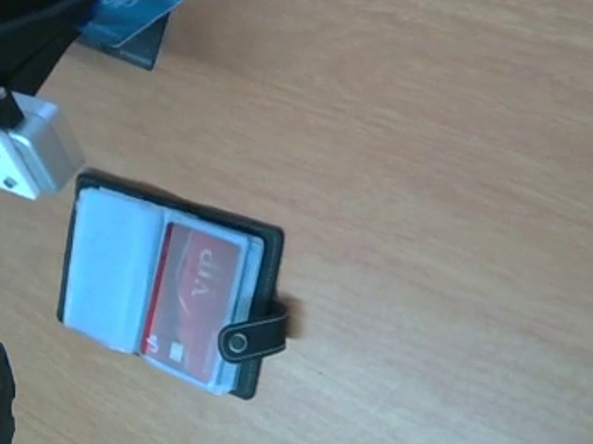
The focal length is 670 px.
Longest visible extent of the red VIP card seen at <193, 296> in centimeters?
9
